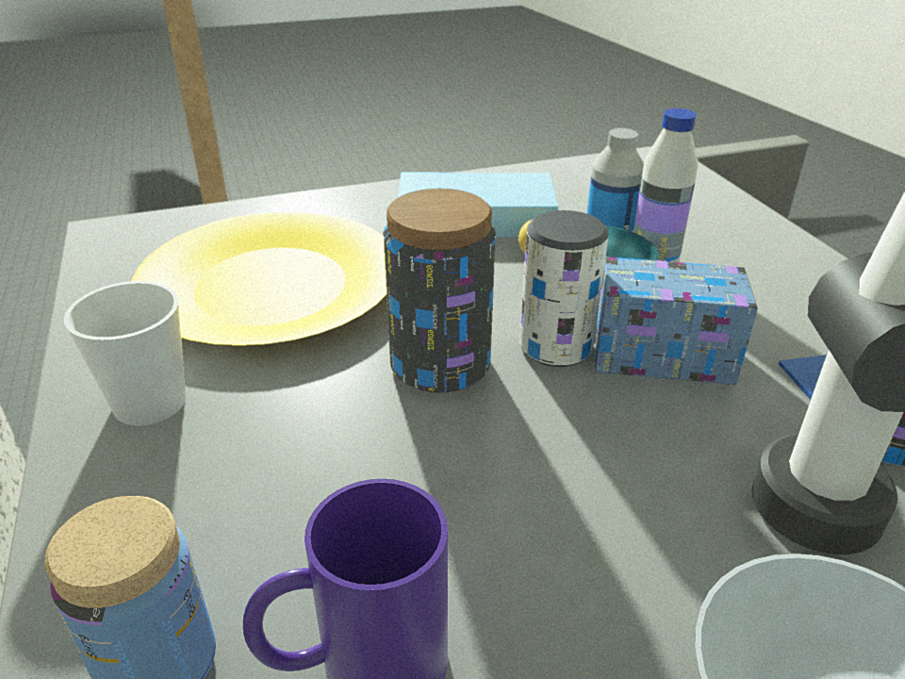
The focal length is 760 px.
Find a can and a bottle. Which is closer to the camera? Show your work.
Can: pixel (562, 287), depth ≈ 61.4 cm
Bottle: pixel (668, 185), depth ≈ 73.9 cm
Comparison: 61.4 < 73.9
Closer to the camera: can
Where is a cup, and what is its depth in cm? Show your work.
Pixel: (137, 358)
Edges: (109, 286), (173, 414)
Size in pixels = √((173 - 109)² + (414 - 286)²) = 143 px
True size ≈ 11.2 cm
Depth = focal length × true size / size in pixels = 760 × 11.2 / 143 = 59.5 cm
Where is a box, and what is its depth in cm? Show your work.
Pixel: (674, 320)
Edges: (598, 313), (752, 327)
Size in pixels = √((752 - 598)² + (327 - 313)²) = 155 px
True size ≈ 12.2 cm
Depth = focal length × true size / size in pixels = 760 × 12.2 / 155 = 59.8 cm
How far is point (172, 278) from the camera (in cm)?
76.5
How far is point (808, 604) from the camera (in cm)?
45.5
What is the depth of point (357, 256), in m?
0.805
